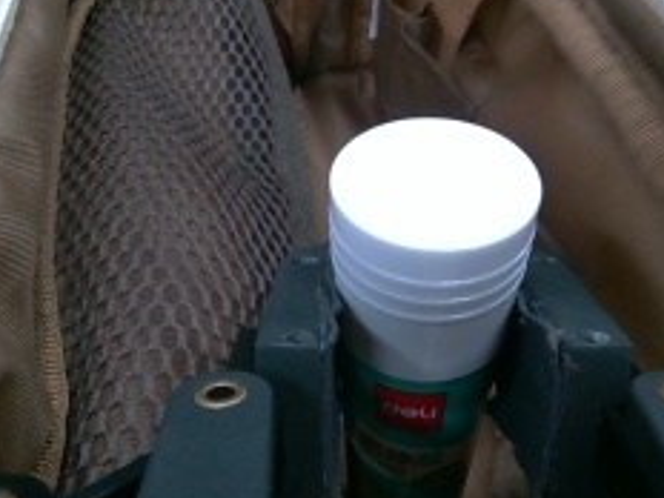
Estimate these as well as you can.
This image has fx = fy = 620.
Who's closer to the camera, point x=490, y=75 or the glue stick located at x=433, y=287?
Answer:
the glue stick located at x=433, y=287
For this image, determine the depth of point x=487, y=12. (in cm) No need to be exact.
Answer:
13 cm
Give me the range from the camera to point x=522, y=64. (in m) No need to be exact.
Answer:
0.12 m
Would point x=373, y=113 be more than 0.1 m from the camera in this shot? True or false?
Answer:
true
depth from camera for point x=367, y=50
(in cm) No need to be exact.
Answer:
22 cm
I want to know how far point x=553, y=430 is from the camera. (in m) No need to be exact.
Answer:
0.08 m
